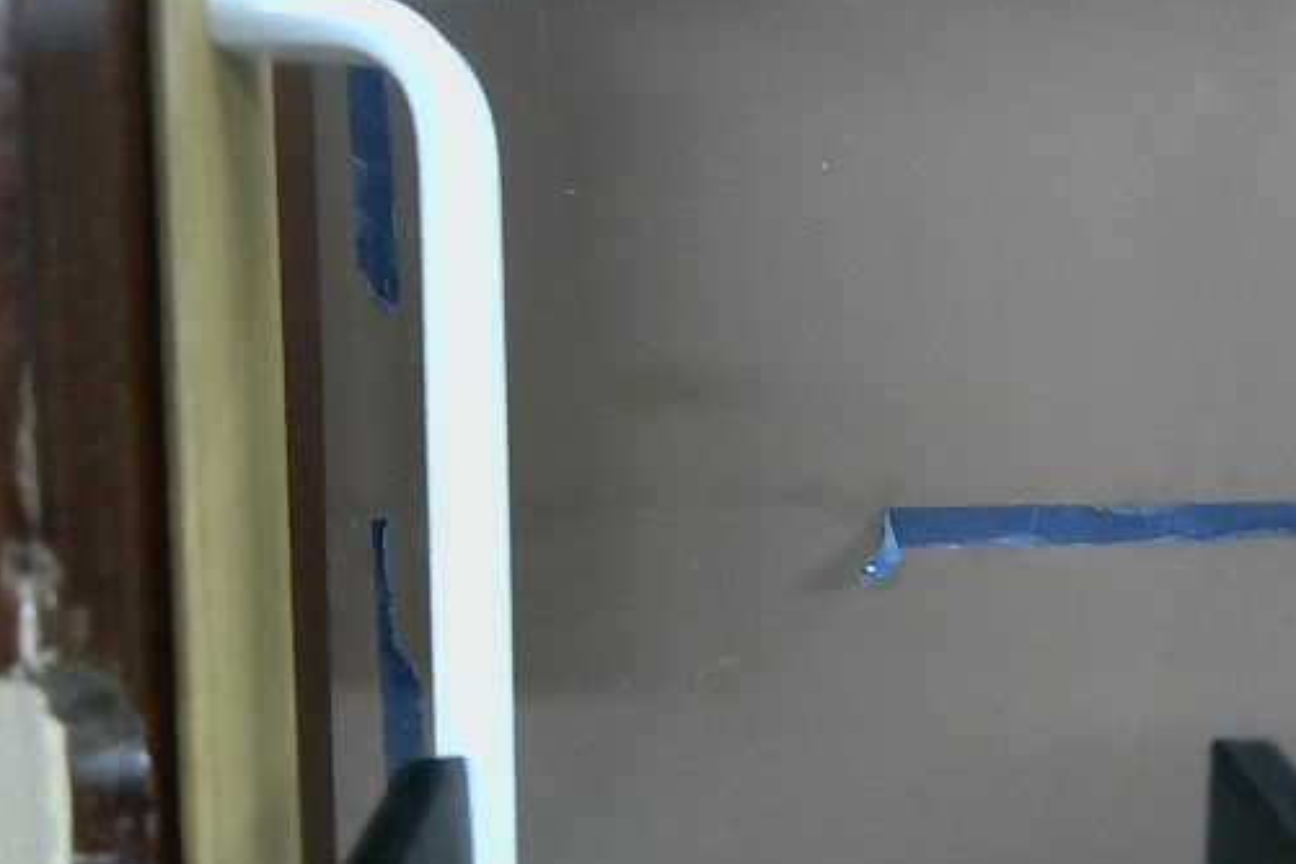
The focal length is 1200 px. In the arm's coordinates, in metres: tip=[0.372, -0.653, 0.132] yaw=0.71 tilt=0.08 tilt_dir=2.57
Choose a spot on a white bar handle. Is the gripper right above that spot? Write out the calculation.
White bar handle: at (469, 500)
Going straight down, the gripper lands at: (809, 573)
Gap right in the picture ≈ -0.049 m
Gap up in the picture ≈ 0.038 m
Picture right, in the arm's axes = (cos(yaw), sin(yaw)) = (cos(0.71), sin(0.71)) = (0.758, 0.652)
Picture up, in the arm's axes = (-sin(yaw), cos(yaw)) = (-0.652, 0.758)
Move = gap right * picture right + gap up * picture up = -0.049 * (0.758, 0.652) + 0.038 * (-0.652, 0.758) = (-0.062, -0.003) m
Target = tip + move = (0.372, -0.653) + (-0.062, -0.003) = (0.310, -0.656) m
Length of the move = sqrt((-0.062)^2 + (-0.003)^2) = 0.062 m
Lined up (within 0.02 m)? 0.062 >= 0.02, so no
